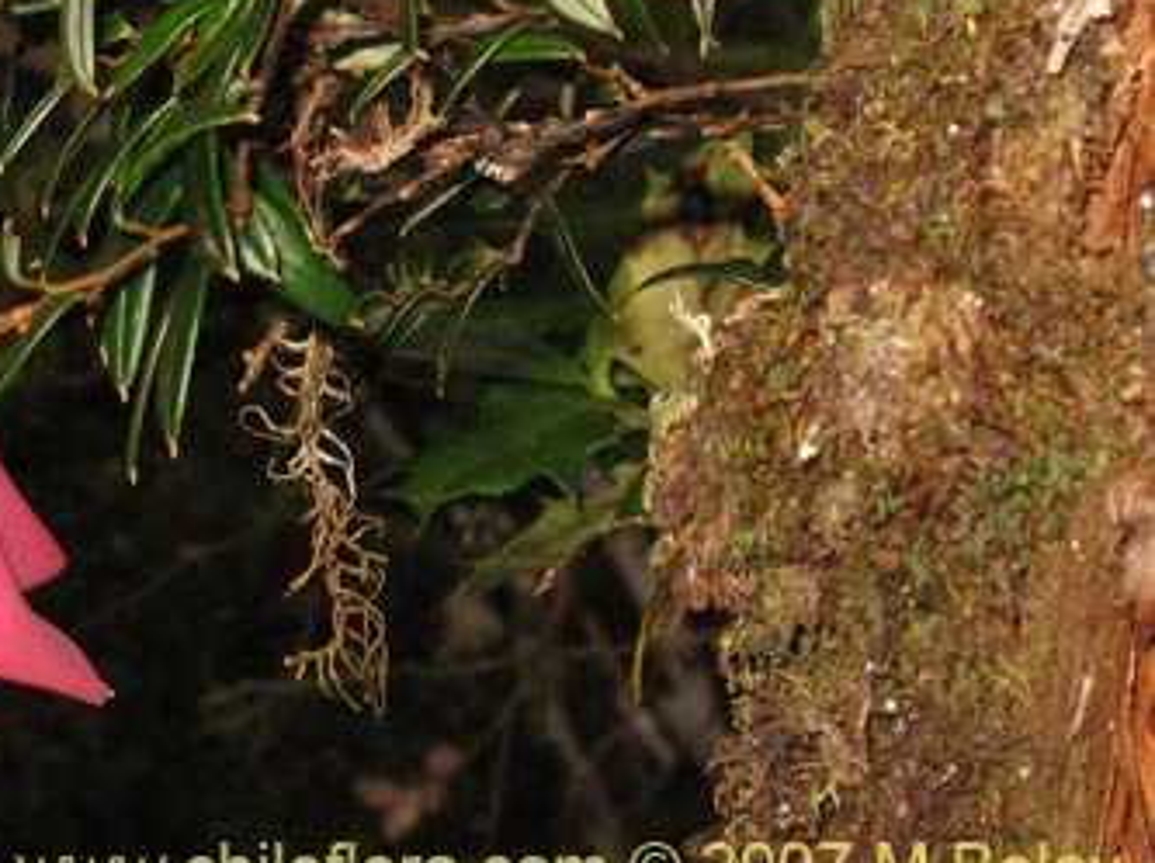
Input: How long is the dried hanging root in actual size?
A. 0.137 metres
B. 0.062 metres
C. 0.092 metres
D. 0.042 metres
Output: D
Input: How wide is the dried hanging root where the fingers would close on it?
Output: 0.009 metres
